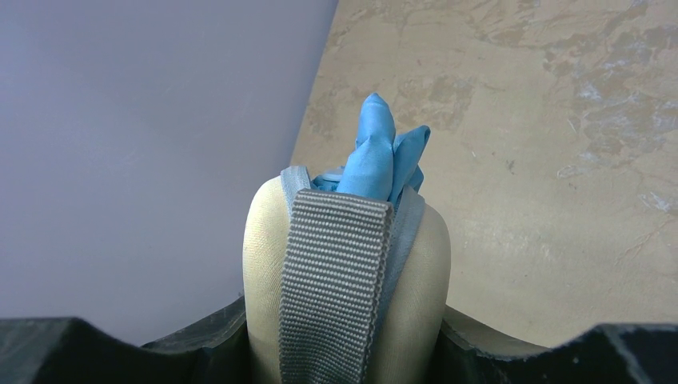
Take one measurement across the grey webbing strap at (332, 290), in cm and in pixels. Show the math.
True span ~ 2.3 cm
Endpoints: (282, 283), (379, 298)
Span in pixels = sqrt((379 - 282)**2 + (298 - 283)**2) = 98 px
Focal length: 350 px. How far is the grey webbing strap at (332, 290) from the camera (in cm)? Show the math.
Distance = focal length * true span / span in pixels = 350 * 2.3 / 98 = 8.2 cm
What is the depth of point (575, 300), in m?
0.343
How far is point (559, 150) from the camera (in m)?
0.381
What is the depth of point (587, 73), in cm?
37.6
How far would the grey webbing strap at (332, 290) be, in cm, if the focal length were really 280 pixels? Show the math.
Distance = focal length * true span / span in pixels = 280 * 2.3 / 98 = 6.6 cm
